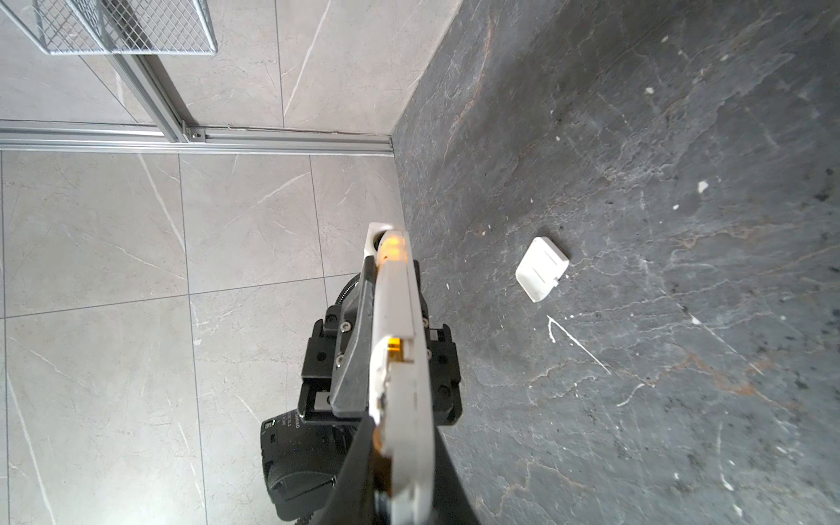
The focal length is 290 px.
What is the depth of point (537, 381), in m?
0.320
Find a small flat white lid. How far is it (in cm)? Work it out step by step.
Location: (540, 268)
Opposite edges: (522, 259), (558, 280)
Apparent size = √((558 - 522)² + (280 - 259)²) = 42 px
Real size ≈ 3.9 cm
Distance = focal length × real size / apparent size = 290 × 3.9 / 42 = 26.9 cm
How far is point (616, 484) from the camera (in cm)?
24.7
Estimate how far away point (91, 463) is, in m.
0.480
